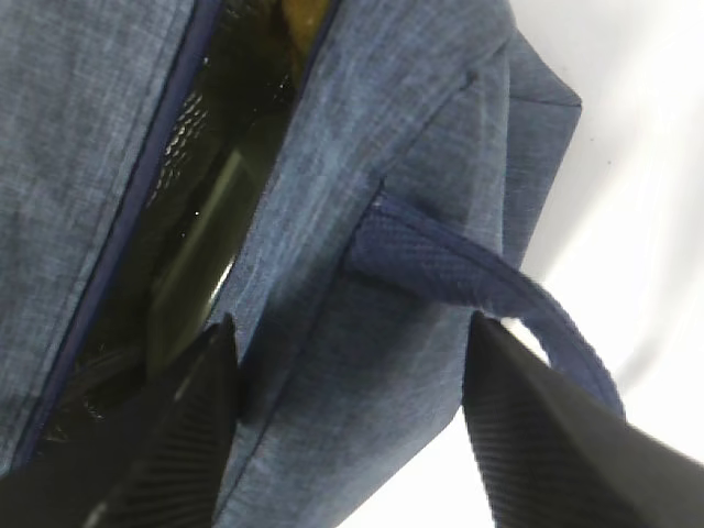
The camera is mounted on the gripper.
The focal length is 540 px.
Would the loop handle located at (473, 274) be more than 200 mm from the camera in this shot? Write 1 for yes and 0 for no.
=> 0
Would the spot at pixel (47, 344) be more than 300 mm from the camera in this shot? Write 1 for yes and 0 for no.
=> 0
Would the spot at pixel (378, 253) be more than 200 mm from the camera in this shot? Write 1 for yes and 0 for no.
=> 0
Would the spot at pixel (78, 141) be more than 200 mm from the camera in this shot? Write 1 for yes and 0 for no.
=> 0
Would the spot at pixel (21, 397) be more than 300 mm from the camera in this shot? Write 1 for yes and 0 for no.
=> 0
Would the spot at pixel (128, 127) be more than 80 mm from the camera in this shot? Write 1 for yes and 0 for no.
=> 1
